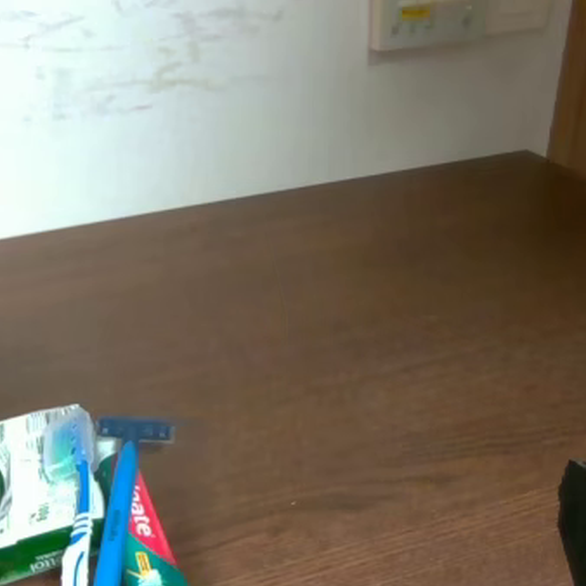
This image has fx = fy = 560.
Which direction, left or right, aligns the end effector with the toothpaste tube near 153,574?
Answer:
Left.
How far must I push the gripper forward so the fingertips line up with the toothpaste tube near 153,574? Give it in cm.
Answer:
10.1 cm.
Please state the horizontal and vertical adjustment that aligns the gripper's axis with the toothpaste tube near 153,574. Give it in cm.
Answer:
Left by 4.7 cm, then down by 14.4 cm.
